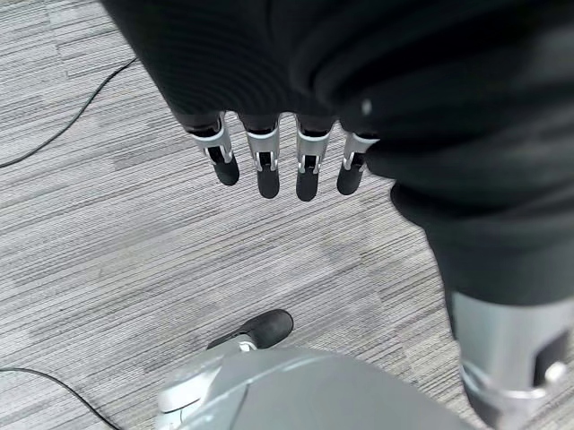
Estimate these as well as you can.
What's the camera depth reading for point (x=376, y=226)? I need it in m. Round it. Approximately 0.67 m.
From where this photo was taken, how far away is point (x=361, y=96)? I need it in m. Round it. That's 0.06 m.
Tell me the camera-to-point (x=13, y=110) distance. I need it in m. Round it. About 0.64 m.
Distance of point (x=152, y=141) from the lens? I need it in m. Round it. The camera is 0.66 m from point (x=152, y=141).
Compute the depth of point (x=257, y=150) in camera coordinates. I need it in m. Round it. Looks like 0.16 m.
